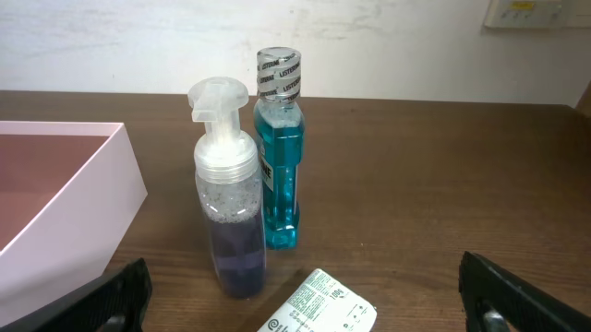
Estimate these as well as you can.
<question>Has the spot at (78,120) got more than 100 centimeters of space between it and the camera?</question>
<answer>No.</answer>
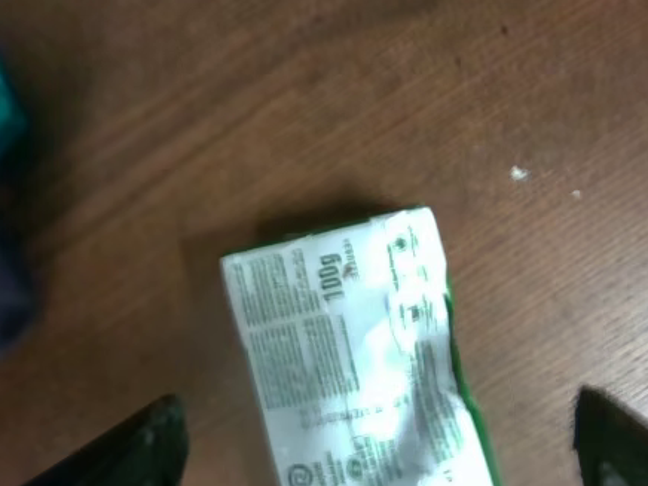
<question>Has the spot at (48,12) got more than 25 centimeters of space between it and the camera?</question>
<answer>No.</answer>
